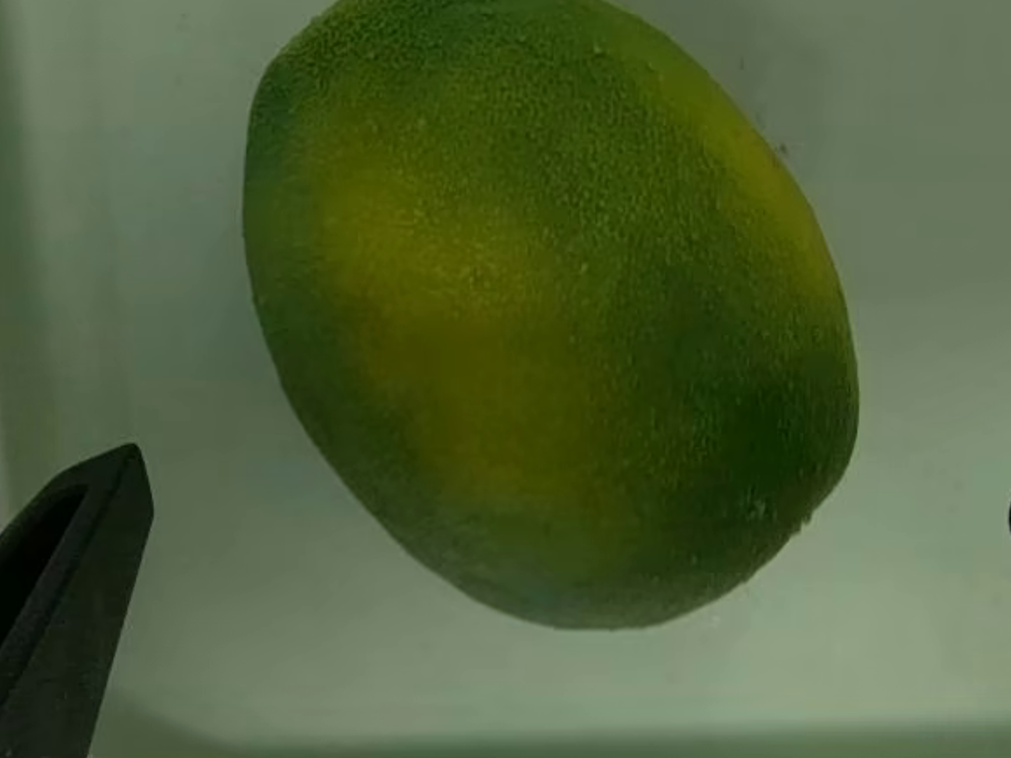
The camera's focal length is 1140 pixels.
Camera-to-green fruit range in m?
0.114 meters
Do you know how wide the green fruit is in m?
0.079 meters
